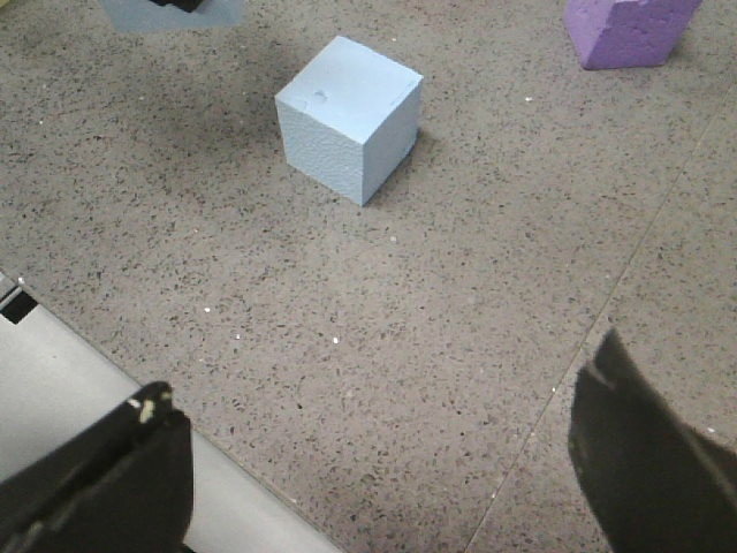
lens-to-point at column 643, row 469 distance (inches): 3.5
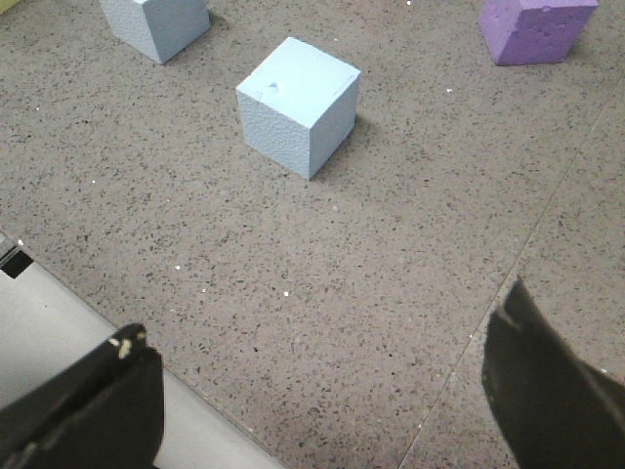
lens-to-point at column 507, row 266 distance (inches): 12.6
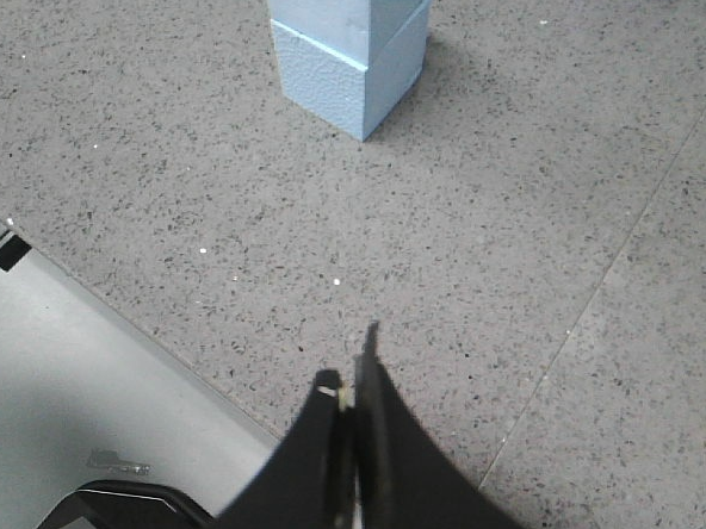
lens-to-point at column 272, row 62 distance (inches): 14.3
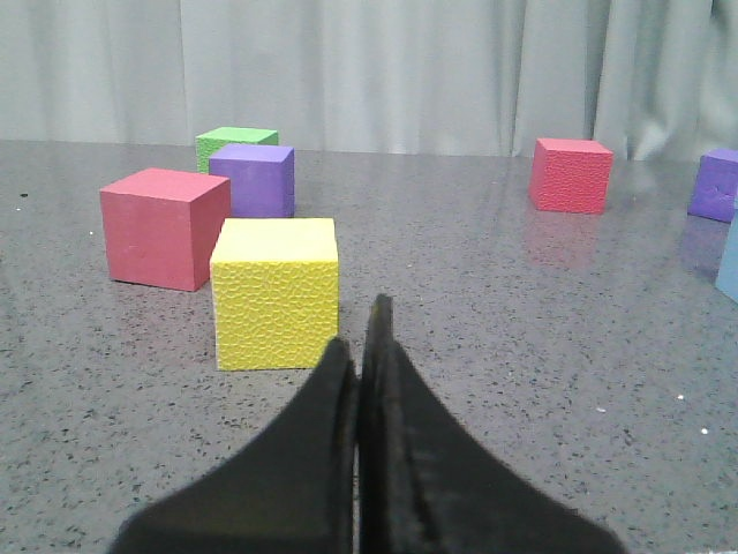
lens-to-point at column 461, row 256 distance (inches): 17.0
